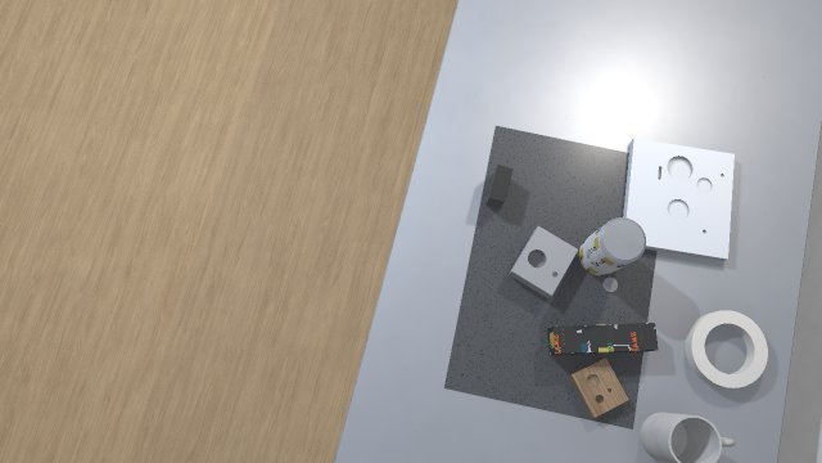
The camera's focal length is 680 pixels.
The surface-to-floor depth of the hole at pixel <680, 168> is 0.3 in.
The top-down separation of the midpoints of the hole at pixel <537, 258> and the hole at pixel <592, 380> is 7.8 in.
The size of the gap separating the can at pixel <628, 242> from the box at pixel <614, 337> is 3.1 in.
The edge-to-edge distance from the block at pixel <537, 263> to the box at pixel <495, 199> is 2.5 in.
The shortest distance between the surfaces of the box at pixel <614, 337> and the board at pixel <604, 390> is 0.3 in.
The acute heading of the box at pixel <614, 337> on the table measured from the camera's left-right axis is 2°.
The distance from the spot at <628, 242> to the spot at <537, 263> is 6.1 in.
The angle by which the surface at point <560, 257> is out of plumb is 90°.
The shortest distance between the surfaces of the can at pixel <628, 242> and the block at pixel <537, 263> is 0.3 in.
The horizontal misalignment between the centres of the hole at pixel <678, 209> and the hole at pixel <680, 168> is 2.7 in.
